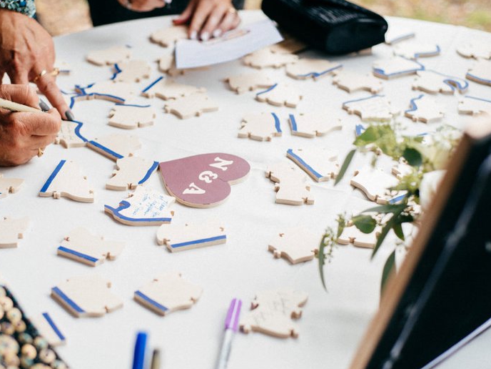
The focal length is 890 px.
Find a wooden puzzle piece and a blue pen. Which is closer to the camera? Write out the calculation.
Wooden puzzle piece: pixel (203, 177), depth ≈ 108.8 cm
Blue pen: pixel (138, 367), depth ≈ 76.1 cm
Depths: 76.1 < 108.8
Closer to the camera: blue pen
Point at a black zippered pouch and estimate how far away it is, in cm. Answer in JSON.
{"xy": [324, 19], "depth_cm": 133.9}
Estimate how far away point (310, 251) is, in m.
0.989
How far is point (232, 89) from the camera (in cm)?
127.1
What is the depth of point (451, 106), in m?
1.227
